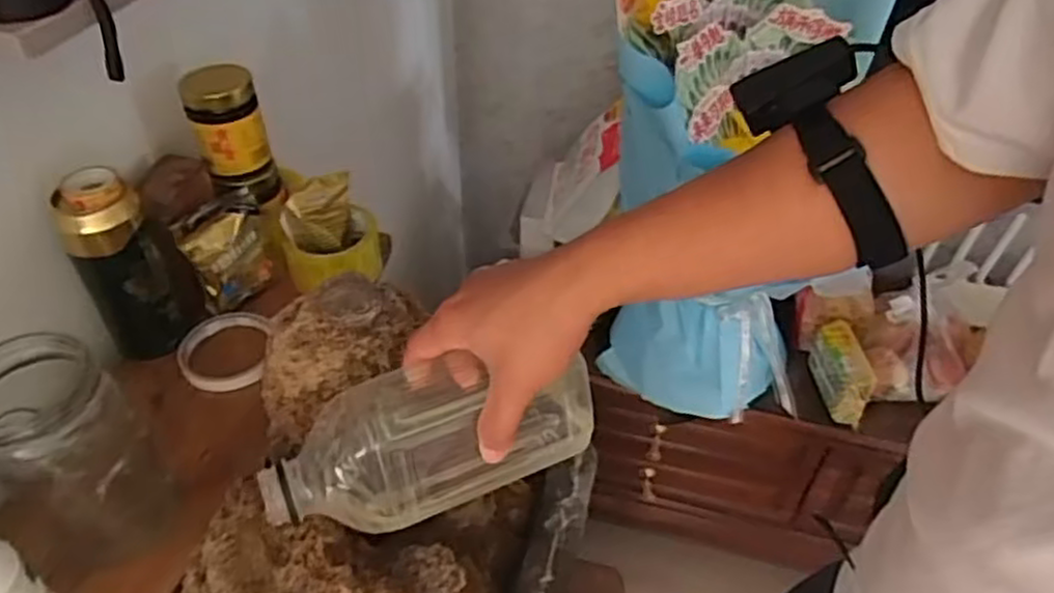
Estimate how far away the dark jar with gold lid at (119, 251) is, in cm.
63.8
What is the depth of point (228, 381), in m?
0.671
